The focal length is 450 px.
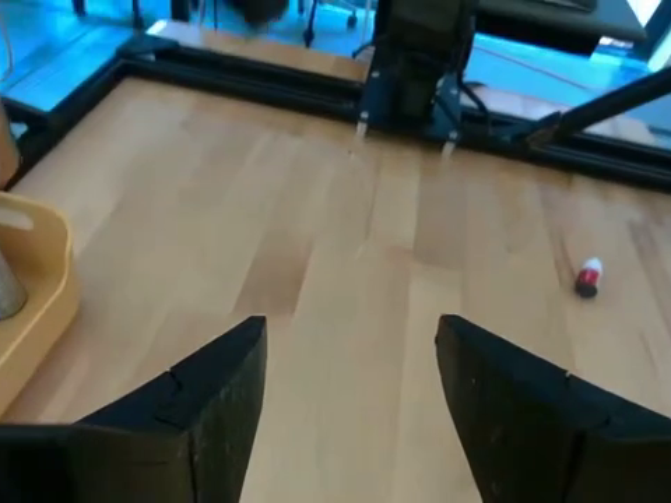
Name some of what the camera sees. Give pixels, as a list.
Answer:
- bin (41,302)

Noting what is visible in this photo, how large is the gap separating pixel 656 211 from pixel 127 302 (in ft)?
1.886

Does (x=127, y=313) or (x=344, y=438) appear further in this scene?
(x=127, y=313)

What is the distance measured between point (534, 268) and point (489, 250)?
45 mm

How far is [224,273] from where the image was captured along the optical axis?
384mm

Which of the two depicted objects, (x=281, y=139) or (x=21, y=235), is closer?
(x=21, y=235)

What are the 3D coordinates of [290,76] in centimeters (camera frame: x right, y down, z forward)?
(-6.0, -22.8, 58.8)

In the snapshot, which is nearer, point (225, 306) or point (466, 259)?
point (225, 306)

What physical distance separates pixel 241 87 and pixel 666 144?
1.828 feet

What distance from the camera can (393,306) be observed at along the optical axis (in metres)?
0.388

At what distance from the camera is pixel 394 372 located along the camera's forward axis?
34.6cm

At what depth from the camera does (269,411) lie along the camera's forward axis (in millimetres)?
311

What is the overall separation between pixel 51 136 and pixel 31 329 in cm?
26.6

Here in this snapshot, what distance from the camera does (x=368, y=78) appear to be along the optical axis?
594 millimetres

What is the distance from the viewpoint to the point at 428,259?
43.1cm

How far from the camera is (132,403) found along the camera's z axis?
6.0 cm

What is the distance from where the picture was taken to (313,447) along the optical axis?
0.983 ft

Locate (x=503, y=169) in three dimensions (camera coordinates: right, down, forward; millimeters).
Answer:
(201, -98, 549)
